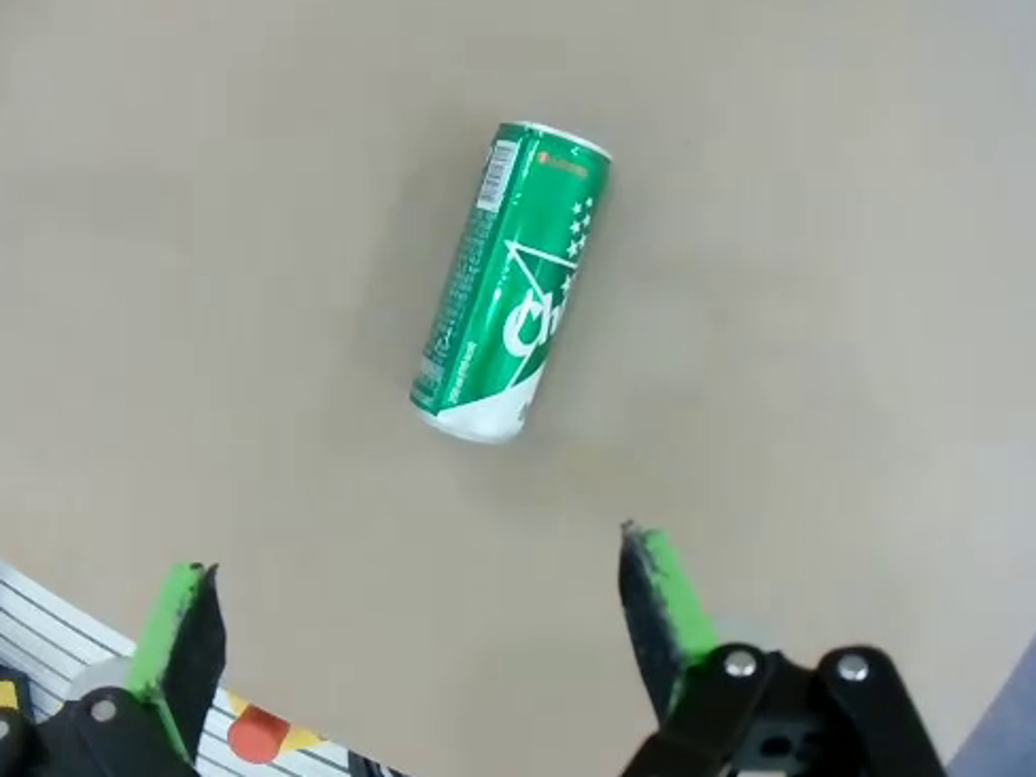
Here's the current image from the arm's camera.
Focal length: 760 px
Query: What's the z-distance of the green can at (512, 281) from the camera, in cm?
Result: 30.4cm
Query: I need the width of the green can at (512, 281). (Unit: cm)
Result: 5.0cm
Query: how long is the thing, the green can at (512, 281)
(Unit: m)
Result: 0.133m
